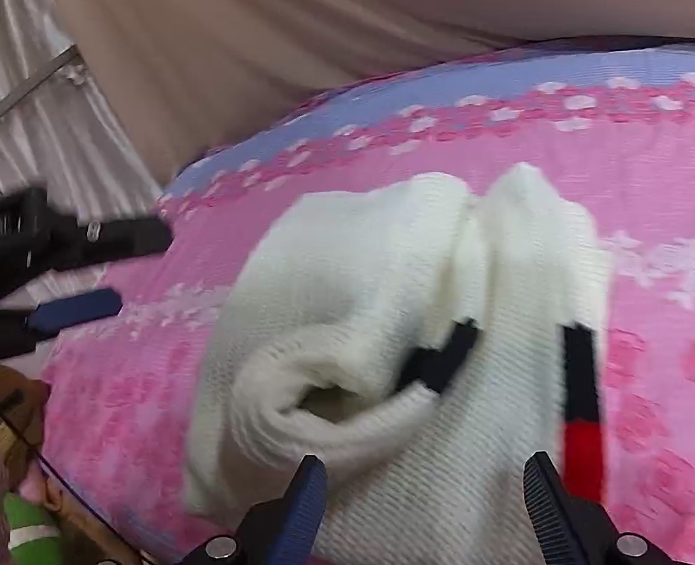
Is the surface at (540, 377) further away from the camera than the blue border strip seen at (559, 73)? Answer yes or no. no
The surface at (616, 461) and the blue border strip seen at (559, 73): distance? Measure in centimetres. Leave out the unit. 51.2
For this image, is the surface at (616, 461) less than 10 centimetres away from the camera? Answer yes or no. no
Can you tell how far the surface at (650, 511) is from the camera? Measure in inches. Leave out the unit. 5.3
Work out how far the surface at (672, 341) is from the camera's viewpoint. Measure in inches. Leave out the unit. 7.3
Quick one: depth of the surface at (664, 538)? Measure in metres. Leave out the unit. 0.123
